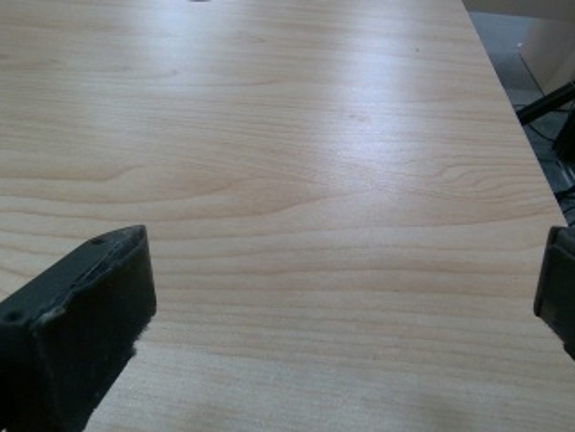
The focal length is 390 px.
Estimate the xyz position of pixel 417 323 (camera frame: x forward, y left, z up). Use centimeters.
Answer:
(13.3, -4.5, -3.7)

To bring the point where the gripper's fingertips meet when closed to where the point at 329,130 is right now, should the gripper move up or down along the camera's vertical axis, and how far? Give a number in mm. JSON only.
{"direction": "up", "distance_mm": 54}

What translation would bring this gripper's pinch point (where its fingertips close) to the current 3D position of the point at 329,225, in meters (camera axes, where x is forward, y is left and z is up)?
(0.053, -0.002, 0.002)

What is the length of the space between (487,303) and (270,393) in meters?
0.08

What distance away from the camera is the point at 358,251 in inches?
6.11

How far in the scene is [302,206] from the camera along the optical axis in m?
0.17

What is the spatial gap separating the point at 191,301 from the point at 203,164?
0.08 m

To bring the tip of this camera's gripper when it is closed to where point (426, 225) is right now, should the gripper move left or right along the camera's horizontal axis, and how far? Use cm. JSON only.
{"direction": "right", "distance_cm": 4.4}

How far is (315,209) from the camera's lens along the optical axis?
171mm

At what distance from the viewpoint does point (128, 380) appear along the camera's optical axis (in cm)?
12.0

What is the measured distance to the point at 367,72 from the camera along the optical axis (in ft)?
0.87

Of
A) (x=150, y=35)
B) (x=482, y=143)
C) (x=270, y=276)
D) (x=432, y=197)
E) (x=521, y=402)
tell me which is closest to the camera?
(x=521, y=402)

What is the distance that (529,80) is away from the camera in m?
1.71

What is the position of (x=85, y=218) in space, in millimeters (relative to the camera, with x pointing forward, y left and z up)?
(168, 84, -1)

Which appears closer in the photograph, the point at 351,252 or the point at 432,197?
the point at 351,252

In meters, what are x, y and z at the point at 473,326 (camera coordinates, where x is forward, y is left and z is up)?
(0.131, -0.065, -0.038)

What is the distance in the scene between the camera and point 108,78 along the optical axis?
25.4cm

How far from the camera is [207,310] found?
137 mm

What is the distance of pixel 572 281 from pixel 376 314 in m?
0.07

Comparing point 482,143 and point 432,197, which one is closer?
point 432,197

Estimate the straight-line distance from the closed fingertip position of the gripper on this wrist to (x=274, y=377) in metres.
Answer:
0.05

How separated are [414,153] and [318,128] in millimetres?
53

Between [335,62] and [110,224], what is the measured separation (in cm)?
19.0

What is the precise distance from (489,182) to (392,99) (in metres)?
0.09

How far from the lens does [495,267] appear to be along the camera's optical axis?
149 millimetres

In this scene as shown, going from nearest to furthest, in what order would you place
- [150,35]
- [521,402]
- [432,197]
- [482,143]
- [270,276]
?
[521,402] → [270,276] → [432,197] → [482,143] → [150,35]

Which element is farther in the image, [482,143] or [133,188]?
[482,143]
